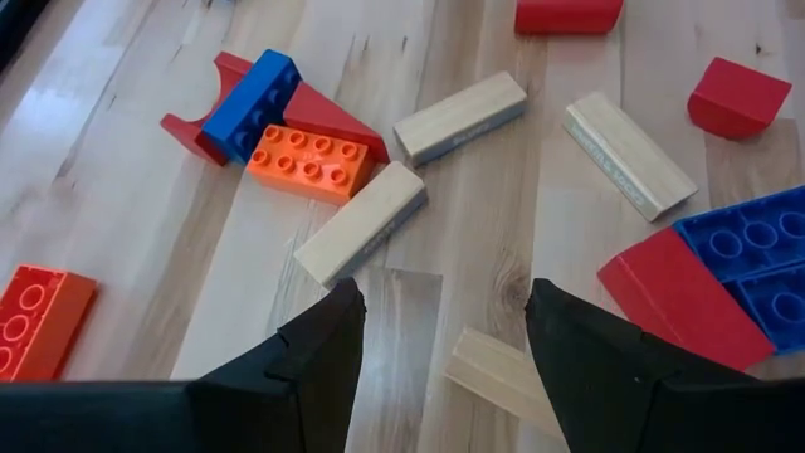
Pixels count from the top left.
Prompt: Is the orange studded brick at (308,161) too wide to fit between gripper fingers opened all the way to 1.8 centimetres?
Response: Yes.

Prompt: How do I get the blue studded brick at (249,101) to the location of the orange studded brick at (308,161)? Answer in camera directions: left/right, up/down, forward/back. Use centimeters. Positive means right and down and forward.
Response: [3.6, 3.6, -0.9]

